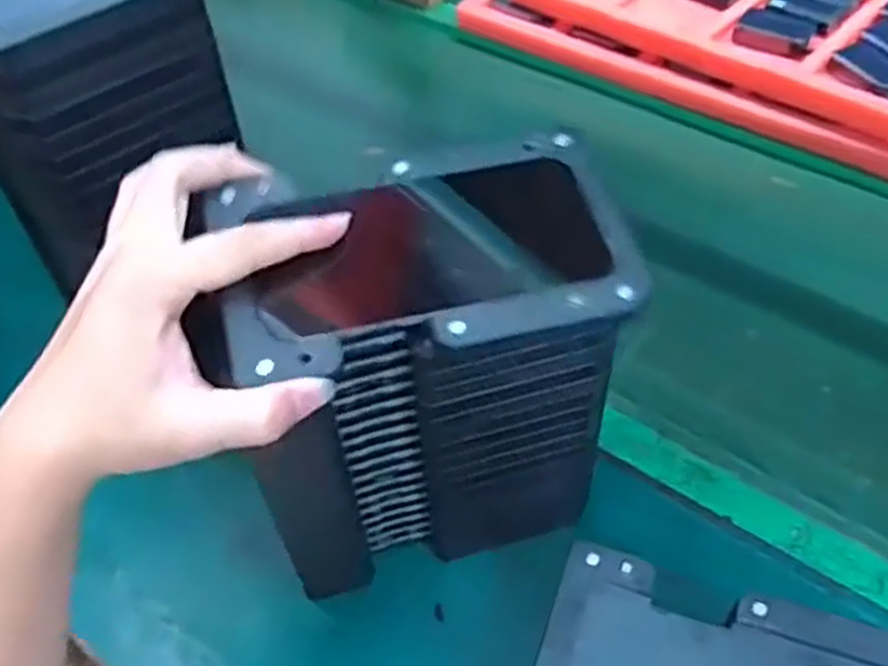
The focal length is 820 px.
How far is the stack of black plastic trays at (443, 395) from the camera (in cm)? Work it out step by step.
Opposite edges: (187, 312), (636, 312)
True span ≈ 24.7 cm
Span in pixels = 636 − 187 = 449 px
Depth = focal length × true span ÷ span in pixels = 820 × 24.7 ÷ 449 = 45.1 cm
